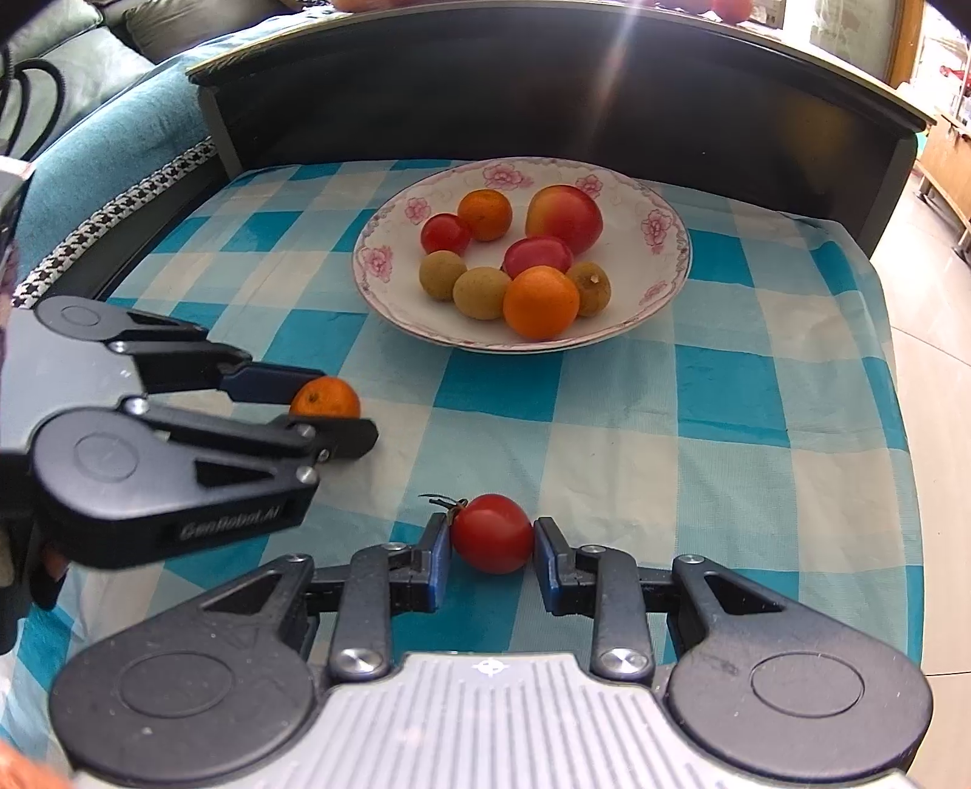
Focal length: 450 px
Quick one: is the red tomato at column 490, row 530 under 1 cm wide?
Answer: no
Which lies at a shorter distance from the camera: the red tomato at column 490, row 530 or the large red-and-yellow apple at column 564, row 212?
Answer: the red tomato
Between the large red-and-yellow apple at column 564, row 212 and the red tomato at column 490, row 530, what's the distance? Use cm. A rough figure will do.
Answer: 16 cm
